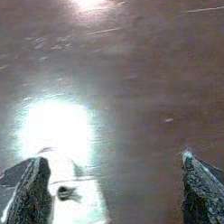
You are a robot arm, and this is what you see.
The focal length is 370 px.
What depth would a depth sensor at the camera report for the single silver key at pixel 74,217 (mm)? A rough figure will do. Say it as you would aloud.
One hundred fourteen millimetres
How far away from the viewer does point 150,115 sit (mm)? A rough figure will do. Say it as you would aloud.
One hundred forty millimetres
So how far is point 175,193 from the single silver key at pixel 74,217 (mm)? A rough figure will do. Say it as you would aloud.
Thirty-three millimetres
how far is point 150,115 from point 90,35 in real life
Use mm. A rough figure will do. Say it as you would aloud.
Fifty millimetres
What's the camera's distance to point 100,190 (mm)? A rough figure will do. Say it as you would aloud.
One hundred twenty millimetres
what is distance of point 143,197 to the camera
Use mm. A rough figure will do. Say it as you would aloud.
One hundred twenty millimetres
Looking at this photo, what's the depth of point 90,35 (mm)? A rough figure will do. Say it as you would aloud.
One hundred sixty-six millimetres
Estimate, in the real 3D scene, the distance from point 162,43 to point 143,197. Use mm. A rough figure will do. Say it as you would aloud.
Seventy-two millimetres
